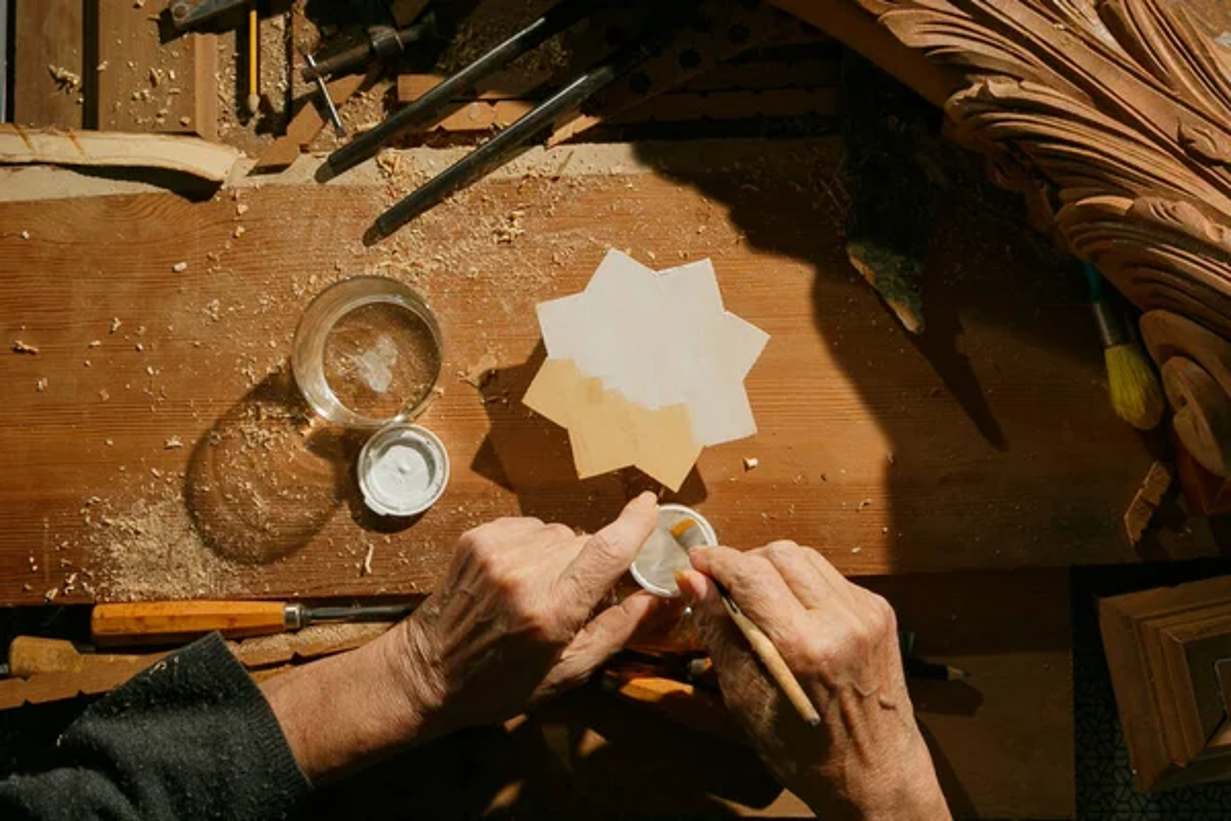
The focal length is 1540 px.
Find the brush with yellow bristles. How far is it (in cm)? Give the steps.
Position in the image: (1125, 362)
Endpoints: (1086, 263), (1152, 429)
Size in pixels = √((1152 - 1086)² + (429 - 263)²) = 179 px
Actual size ≈ 11.8 cm
Distance = focal length × actual size / size in pixels = 1540 × 11.8 / 179 = 101.5 cm
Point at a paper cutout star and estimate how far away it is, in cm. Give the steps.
Position in the image: (645, 368)
Endpoints: (532, 384), (760, 354)
Size in pixels = √((760 - 532)² + (384 - 354)²) = 230 px
Actual size ≈ 15.2 cm
Distance = focal length × actual size / size in pixels = 1540 × 15.2 / 230 = 101.8 cm
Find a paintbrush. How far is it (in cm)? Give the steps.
Position in the image: (760, 645)
Endpoints: (676, 524), (815, 725)
Size in pixels = √((815 - 676)² + (725 - 524)²) = 244 px
Actual size ≈ 13.9 cm
Distance = focal length × actual size / size in pixels = 1540 × 13.9 / 244 = 87.7 cm
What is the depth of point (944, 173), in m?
1.048
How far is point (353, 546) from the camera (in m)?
1.031
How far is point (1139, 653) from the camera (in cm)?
103.0
